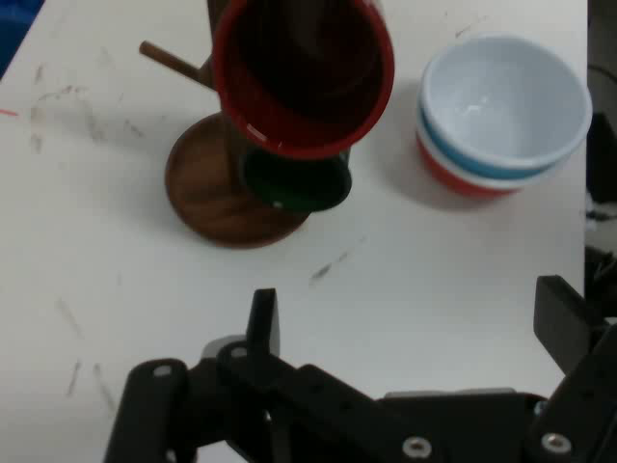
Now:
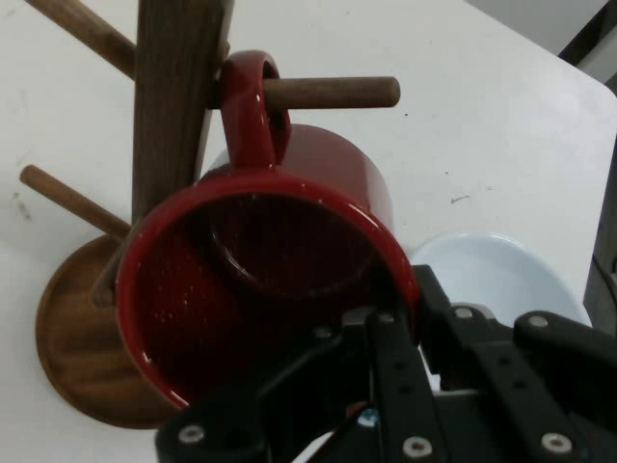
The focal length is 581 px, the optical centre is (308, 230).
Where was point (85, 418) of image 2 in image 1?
[219, 245]
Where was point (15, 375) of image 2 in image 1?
[163, 228]
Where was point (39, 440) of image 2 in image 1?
[192, 265]
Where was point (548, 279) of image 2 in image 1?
[538, 56]
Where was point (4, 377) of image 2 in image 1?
[155, 230]
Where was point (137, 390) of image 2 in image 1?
[249, 217]
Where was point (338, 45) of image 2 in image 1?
out of view
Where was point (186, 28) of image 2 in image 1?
out of view
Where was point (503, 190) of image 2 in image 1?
[498, 15]
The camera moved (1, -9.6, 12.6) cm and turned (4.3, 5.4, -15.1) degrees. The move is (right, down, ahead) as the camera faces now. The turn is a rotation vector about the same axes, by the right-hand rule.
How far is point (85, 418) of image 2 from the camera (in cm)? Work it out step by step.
Same point in image 1: (219, 245)
Lens distortion: small
With the camera's turn undone = (219, 245) rotated by (-4.3, -5.4, 15.1) degrees = (156, 257)
Disparity in y = 257 - 418 = -161 px
Pixels from centre = 257 - 230 = 27 px
Depth = (focal length × move down - pixels from centre × move ahead) / disparity = (581 × (-9.6) - 27 × 12.6) / (-161) = (-5577.6 - 340.2) / (-161) = -5917.8 / (-161) = 36.8 cm
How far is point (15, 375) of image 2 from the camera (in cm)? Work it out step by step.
Same point in image 1: (163, 228)
Lens distortion: small
With the camera's turn undone = (163, 228) rotated by (-4.3, -5.4, 15.1) degrees = (104, 226)
Disparity in y = 226 - 375 = -149 px
Pixels from centre = 226 - 230 = -4 px
Depth = (focal length × move down - pixels from centre × move ahead) / disparity = (581 × (-9.6) - (-4) × 12.6) / (-149) = (-5577.6 - (-50.4)) / (-149) = -5527.2 / (-149) = 37.1 cm
